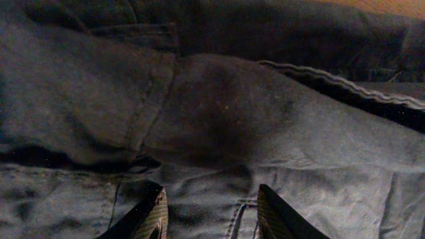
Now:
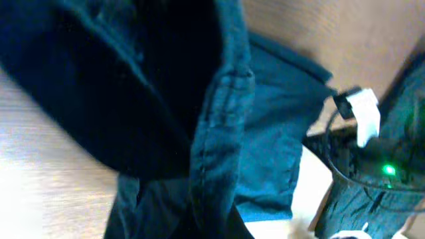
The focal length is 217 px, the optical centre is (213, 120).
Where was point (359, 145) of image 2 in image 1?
out of view
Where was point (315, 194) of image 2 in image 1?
out of view
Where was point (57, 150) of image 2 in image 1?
out of view
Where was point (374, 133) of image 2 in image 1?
out of view
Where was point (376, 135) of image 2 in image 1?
out of view
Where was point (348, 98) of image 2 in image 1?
out of view
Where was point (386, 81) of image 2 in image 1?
out of view
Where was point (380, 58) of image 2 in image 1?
out of view
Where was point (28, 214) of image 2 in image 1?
out of view
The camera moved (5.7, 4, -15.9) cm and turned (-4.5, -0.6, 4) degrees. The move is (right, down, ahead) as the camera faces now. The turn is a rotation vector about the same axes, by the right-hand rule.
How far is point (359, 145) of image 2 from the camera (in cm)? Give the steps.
Same point in image 1: out of view, so can't triangulate
Depth by eye ≈ 30.1 cm
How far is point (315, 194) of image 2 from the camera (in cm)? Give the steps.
Same point in image 1: out of view, so can't triangulate
Depth by eye ≈ 47.4 cm
